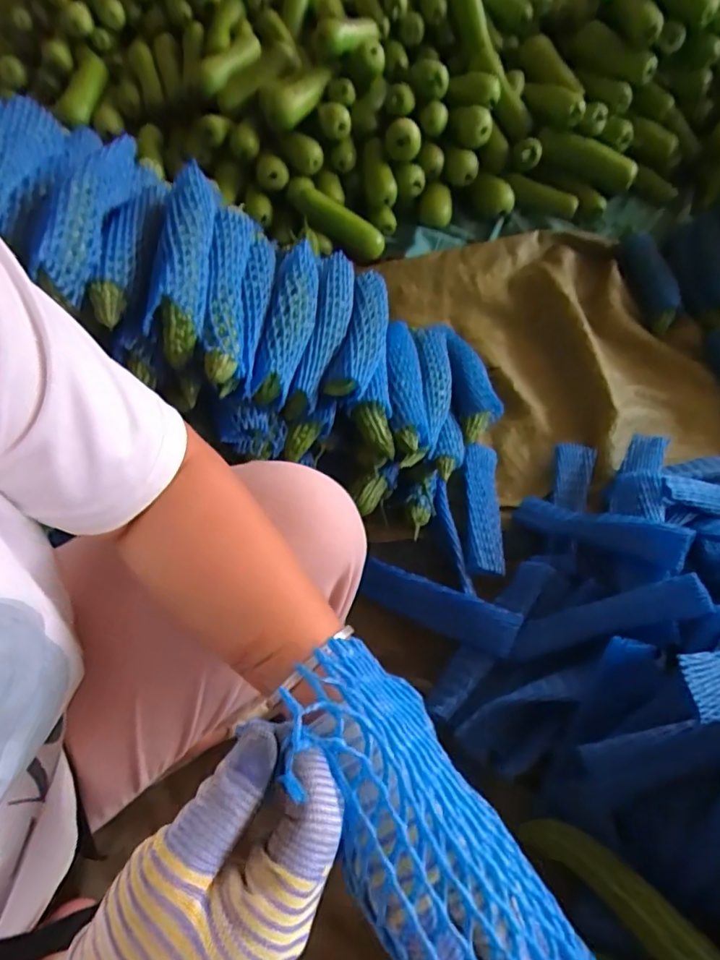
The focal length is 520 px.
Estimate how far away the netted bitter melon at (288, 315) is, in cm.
63.9
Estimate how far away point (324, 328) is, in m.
0.644
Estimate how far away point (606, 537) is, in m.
0.684
